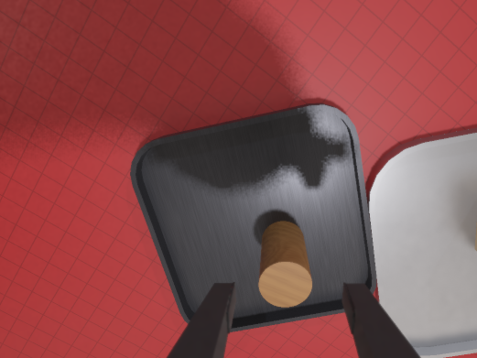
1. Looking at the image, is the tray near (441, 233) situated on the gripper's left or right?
right
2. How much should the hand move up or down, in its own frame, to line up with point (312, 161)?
up by 34 mm
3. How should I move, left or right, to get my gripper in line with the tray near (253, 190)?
left
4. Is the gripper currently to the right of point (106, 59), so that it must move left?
yes
